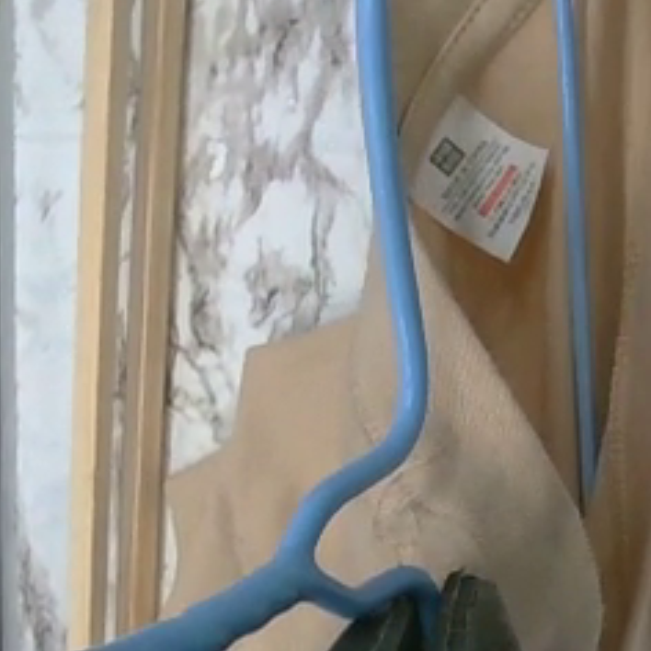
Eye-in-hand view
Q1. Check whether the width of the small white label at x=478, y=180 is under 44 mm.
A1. yep

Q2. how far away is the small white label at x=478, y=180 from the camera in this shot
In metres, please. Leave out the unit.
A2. 0.217

